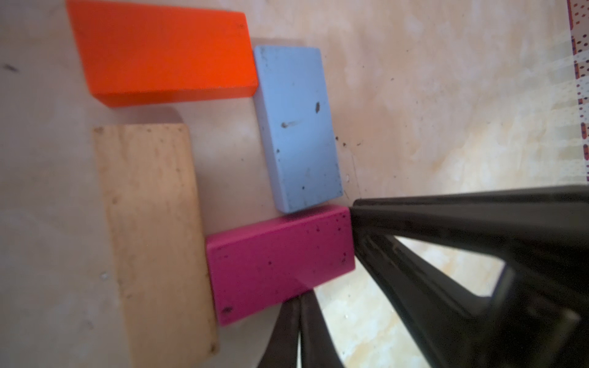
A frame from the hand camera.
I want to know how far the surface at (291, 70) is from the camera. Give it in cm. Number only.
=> 8.1
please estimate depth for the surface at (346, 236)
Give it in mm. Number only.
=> 92
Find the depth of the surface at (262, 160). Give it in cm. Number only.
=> 9.2
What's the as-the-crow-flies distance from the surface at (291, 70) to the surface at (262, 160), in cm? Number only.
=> 3.6
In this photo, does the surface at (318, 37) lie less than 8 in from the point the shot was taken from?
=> yes
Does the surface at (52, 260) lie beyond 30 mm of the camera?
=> yes
